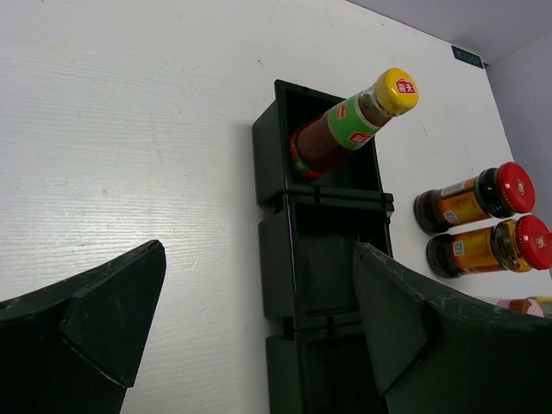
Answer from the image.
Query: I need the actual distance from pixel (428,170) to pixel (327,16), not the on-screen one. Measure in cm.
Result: roughly 29.5 centimetres
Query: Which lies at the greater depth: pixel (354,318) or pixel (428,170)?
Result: Pixel (428,170) is the farther one.
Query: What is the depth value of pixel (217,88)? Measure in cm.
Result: Maybe 40.0 centimetres.
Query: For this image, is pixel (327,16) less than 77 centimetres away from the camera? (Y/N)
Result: Y
